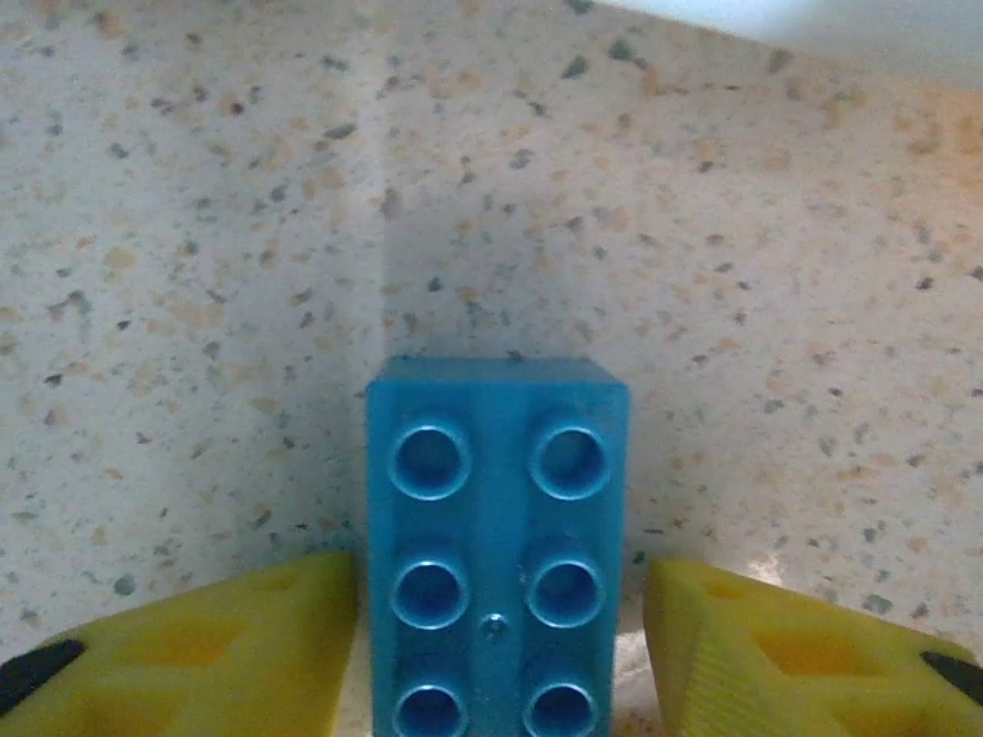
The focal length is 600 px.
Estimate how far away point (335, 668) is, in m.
0.084
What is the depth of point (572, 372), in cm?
7.8
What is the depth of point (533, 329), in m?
0.088
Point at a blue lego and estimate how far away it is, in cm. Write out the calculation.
Location: (496, 456)
Endpoints: (370, 547), (621, 547)
Size in the image = 621 - 370 = 251 px
Real size ≈ 3.1 cm
Distance from the camera = focal length · real size / size in the image = 600 · 3.1 / 251 = 7.4 cm
